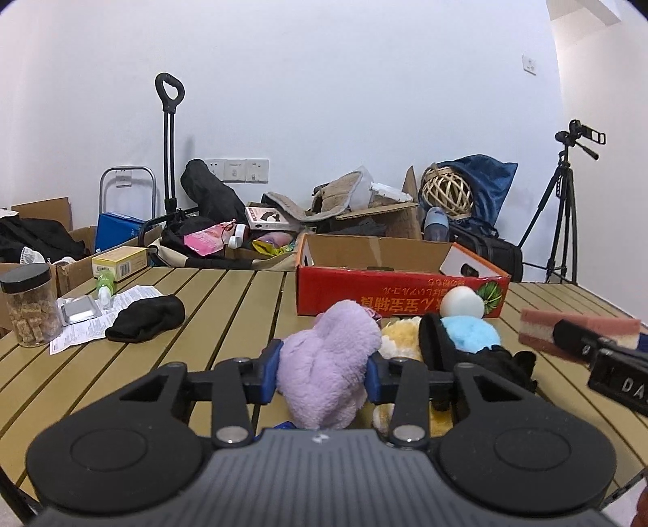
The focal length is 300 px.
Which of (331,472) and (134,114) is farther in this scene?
(134,114)

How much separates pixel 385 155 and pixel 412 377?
44.45 inches

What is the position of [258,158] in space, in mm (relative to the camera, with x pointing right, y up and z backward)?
(-241, 430, -1073)

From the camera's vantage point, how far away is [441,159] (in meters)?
1.097

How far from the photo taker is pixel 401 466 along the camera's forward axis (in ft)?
0.161

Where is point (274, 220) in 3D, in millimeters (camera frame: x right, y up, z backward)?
(-125, 134, -775)

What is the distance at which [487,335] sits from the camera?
0.318 metres

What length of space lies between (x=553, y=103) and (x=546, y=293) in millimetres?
1208

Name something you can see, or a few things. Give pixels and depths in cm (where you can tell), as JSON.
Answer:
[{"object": "small green bottle", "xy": [105, 286], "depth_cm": 40.7}, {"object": "black cloth", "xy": [148, 322], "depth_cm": 32.9}, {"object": "fluffy purple cloth", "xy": [327, 365], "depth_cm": 12.5}, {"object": "white ball", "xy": [462, 302], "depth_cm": 38.0}, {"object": "red cardboard box", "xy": [399, 283], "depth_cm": 40.5}, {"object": "tripod", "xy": [563, 211]}]

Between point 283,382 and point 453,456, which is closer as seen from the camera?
point 453,456

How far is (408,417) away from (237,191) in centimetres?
114.6

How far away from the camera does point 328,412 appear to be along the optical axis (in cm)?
12.0

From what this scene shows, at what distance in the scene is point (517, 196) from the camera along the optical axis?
3.791ft

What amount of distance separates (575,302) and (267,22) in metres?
1.388

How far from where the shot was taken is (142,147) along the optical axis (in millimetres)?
1011

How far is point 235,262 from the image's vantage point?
642mm

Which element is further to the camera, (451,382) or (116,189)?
(116,189)

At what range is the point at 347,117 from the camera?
103.7 cm
